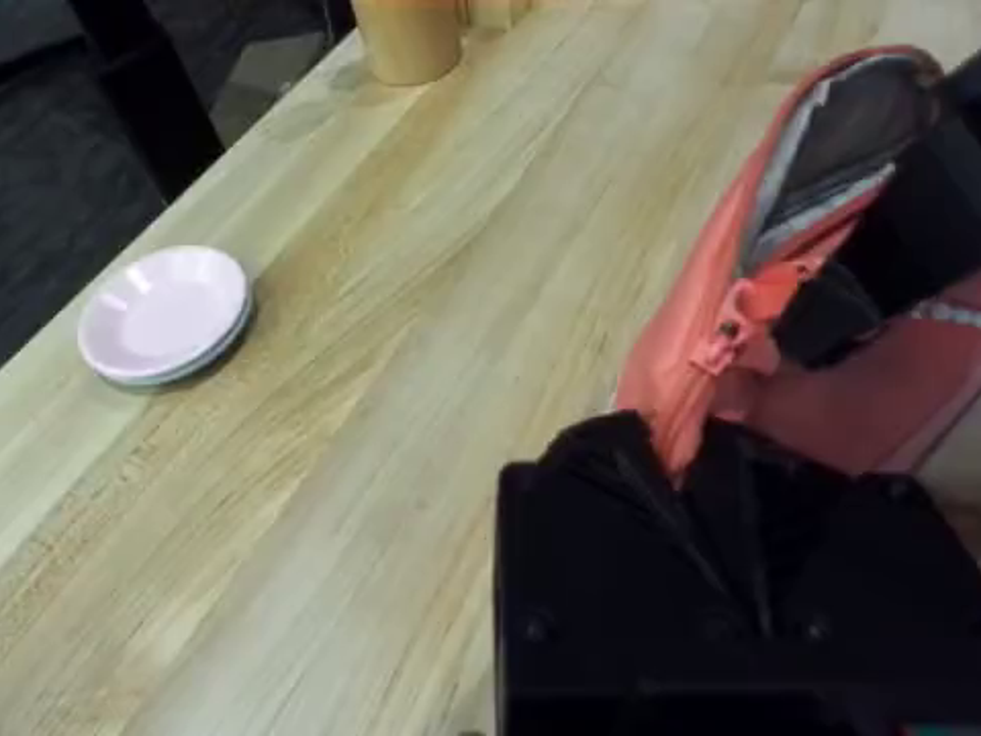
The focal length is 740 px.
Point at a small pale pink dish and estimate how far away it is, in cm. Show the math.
Location: (164, 315)
Endpoints: (83, 357), (245, 276)
Size in the image = √((245 - 83)² + (357 - 276)²) = 181 px
Physical size ≈ 7.9 cm
Distance = focal length × physical size / size in the image = 740 × 7.9 / 181 = 32.3 cm
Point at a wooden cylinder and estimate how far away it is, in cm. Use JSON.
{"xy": [409, 39], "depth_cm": 43.1}
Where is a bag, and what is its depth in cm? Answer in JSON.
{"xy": [855, 399], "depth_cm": 21.4}
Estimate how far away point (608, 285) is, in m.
0.334
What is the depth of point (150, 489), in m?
0.304
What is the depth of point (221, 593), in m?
0.272
